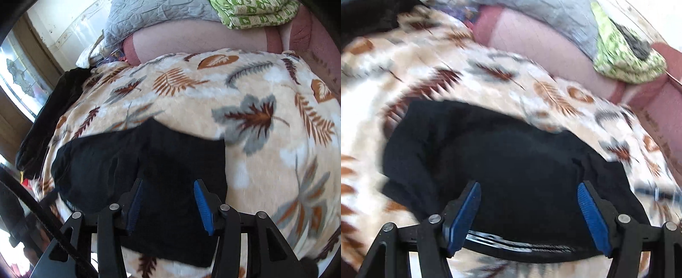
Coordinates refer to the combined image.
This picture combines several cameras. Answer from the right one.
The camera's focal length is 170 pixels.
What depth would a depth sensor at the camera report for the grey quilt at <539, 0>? 20.1 inches.
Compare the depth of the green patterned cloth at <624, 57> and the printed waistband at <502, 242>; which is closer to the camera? The printed waistband.
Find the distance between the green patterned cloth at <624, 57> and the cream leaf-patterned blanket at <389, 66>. 30.1 inches.
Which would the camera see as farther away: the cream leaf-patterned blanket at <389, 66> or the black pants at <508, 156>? The cream leaf-patterned blanket.
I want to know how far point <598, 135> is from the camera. 16.2 inches.
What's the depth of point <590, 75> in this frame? 27.0 inches.
